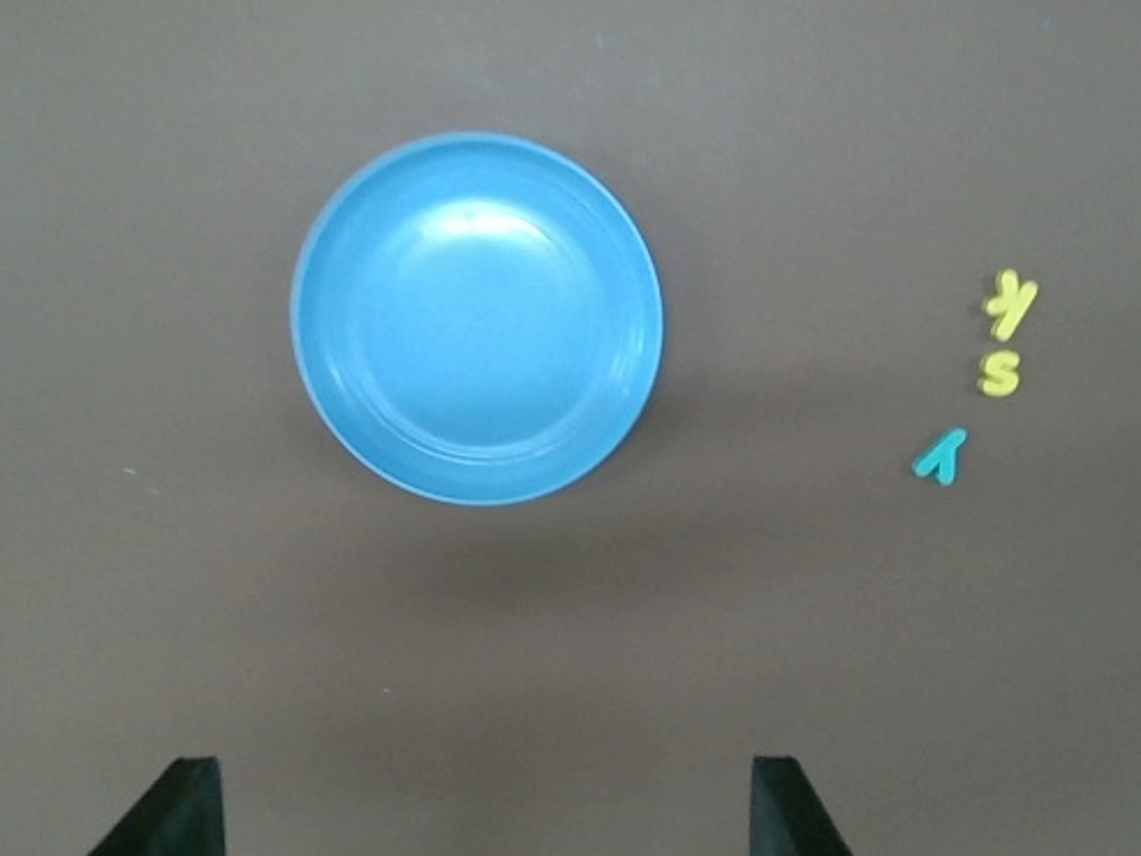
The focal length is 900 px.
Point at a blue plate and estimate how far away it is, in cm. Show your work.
Location: (480, 301)
Edge pixels: (292, 319), (660, 319)
Span in pixels = 660 - 292 = 368 px
Actual span ~ 19.7 cm
Distance from the camera = focal length * actual span / span in pixels = 900 * 19.7 / 368 = 48.2 cm
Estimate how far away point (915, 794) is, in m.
0.562
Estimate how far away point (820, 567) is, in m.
0.530
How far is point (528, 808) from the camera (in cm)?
57.0
